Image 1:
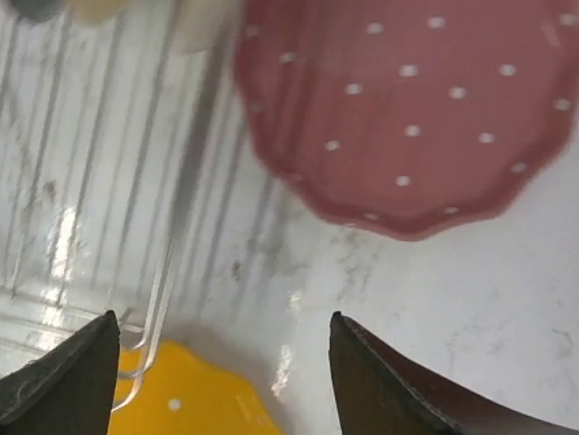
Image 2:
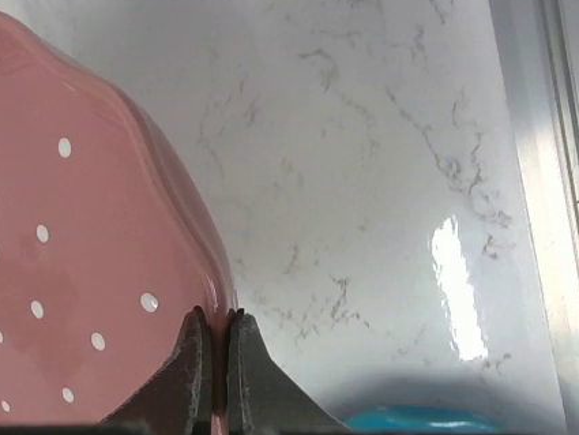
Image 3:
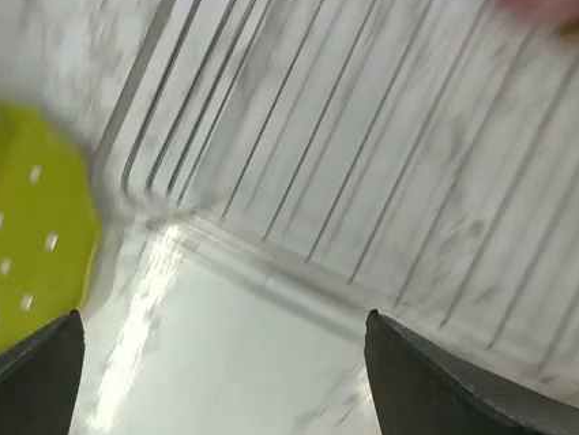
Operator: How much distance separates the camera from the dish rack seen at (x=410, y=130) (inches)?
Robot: 14.1
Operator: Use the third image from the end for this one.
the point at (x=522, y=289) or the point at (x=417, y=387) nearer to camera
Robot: point at (x=417, y=387)
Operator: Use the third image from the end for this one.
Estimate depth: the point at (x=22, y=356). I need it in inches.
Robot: 12.9
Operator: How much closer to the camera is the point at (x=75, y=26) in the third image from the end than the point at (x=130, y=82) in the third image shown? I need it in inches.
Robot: 2.0
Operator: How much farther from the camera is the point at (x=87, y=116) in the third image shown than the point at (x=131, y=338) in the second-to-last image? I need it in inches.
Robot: 8.1
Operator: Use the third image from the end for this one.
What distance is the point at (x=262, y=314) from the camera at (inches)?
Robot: 13.1
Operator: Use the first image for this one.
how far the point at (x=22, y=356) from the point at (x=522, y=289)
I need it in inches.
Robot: 12.6
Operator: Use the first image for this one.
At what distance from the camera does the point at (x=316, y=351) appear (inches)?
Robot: 13.2
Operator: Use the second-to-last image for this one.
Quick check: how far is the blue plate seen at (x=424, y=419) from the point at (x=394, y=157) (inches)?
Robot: 5.1
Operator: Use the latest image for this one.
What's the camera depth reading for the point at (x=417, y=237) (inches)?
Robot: 14.0
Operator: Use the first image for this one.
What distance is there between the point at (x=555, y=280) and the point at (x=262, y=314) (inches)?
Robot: 7.1
